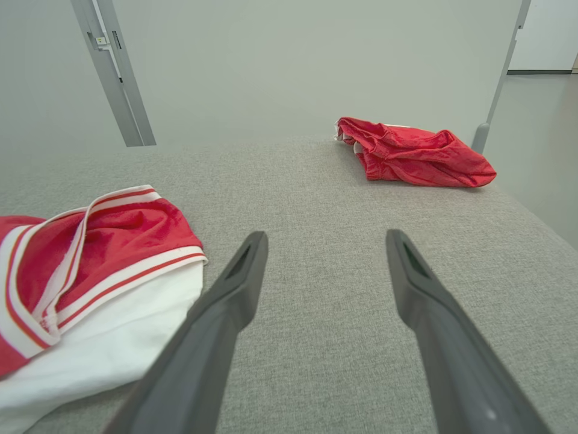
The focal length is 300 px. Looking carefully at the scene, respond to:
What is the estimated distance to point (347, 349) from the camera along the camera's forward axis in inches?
7.24

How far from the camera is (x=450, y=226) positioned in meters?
0.272

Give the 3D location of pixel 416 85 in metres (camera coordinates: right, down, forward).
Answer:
(0.346, -0.358, 0.778)

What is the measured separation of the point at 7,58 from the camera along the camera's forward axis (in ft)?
2.136

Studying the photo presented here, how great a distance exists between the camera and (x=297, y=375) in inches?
6.86

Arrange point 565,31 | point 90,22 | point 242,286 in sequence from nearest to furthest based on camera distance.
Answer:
point 242,286 < point 90,22 < point 565,31

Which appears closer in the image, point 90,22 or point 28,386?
point 28,386

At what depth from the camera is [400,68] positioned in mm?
748

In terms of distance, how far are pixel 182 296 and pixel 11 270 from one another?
0.105 metres

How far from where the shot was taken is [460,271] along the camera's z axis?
0.753ft

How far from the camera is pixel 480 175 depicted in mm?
320

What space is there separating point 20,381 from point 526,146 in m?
2.395

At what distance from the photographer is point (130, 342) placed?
16.7cm

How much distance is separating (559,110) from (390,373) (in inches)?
124.33

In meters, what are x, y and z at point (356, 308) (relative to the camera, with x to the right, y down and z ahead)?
(0.047, 0.065, 0.205)

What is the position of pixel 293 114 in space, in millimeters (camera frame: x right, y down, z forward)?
(12, -271, 786)

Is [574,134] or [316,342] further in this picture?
[574,134]

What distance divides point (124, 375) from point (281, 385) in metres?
0.084

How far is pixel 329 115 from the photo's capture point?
0.799 metres

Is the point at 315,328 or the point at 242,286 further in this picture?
the point at 315,328

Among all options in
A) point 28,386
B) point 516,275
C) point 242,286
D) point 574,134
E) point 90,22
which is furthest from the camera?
point 574,134

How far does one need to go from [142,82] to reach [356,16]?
52.0 centimetres
